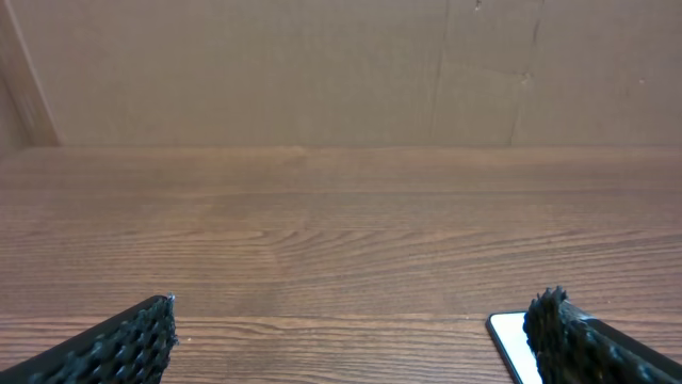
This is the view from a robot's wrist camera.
Input: Tell me the sideways distance I'd have to cover to line up with the phone. Give it in cm.
Output: 13.5 right
Input: What's the camera depth reading for the phone, in cm? Leave out the unit.
Output: 28.3
Input: In the wrist-mounted camera's picture, how far above or below the tool's aim does the phone appear, in cm?
Output: 14.9 down
